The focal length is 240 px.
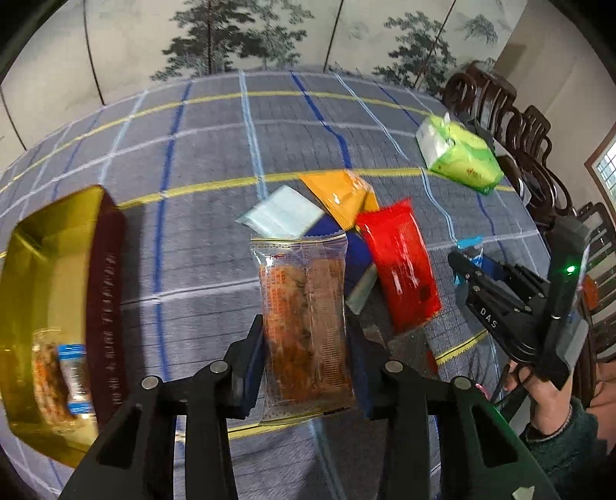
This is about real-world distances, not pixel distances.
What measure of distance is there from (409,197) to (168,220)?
262 mm

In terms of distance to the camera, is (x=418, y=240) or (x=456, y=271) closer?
(x=418, y=240)

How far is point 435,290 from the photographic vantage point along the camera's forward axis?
19.1 centimetres

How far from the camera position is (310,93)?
34.0 cm

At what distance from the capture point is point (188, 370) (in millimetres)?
144

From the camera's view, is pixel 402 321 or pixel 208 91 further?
pixel 208 91

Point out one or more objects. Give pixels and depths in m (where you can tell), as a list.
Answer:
- grey plaid tablecloth [200,154]: 0.235 m
- orange packet [341,196]: 0.198 m
- pale blue-white sachet [283,217]: 0.195 m
- dark blue wrapper [327,231]
- shiny red foil packet [399,265]: 0.179 m

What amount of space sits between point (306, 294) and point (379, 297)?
0.11 metres

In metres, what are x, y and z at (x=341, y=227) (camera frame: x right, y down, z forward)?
(0.029, -0.029, 0.199)

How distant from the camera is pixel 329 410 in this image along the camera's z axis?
9.3 cm

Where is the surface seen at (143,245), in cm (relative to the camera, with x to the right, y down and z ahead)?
(-14.8, -1.5, 17.8)

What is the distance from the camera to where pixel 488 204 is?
0.29 meters

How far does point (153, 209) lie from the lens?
19.5cm

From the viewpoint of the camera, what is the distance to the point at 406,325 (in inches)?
7.03

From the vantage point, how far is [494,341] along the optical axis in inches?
7.64

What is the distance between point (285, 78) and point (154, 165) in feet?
1.04

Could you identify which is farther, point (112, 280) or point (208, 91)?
point (208, 91)

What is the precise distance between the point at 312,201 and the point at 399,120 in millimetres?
282
